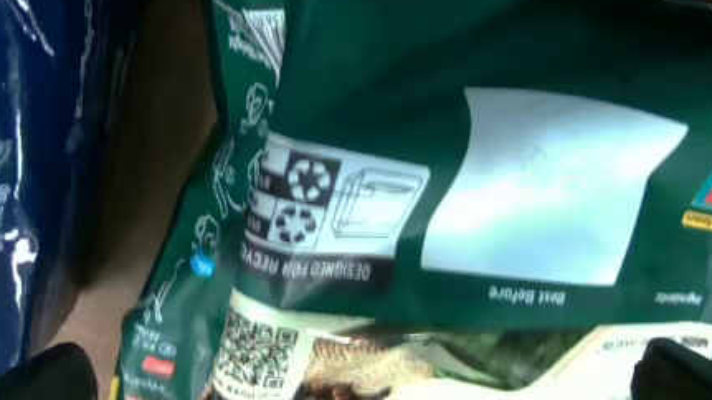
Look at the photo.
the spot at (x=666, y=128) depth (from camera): 0.124 m
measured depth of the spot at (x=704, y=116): 0.128 m
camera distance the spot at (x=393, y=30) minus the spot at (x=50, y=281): -0.060 m
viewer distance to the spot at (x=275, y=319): 0.110 m
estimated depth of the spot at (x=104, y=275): 0.206 m
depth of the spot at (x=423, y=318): 0.118 m
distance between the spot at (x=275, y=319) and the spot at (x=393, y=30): 0.062 m
